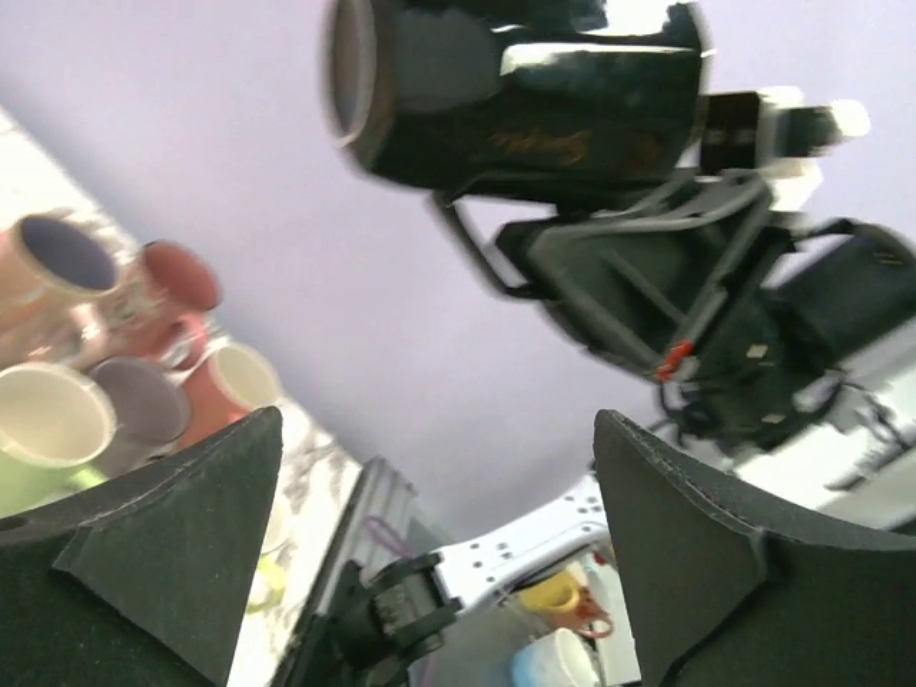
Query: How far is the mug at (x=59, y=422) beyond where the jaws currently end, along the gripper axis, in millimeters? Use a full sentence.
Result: The forward distance from the fingertips along the gripper's pointing direction to the mug at (x=59, y=422) is 141 millimeters.
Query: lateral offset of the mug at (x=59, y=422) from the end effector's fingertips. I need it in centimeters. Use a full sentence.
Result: Seen from the wrist camera, the mug at (x=59, y=422) is offset from the fingertips by 29.1 centimeters to the left.
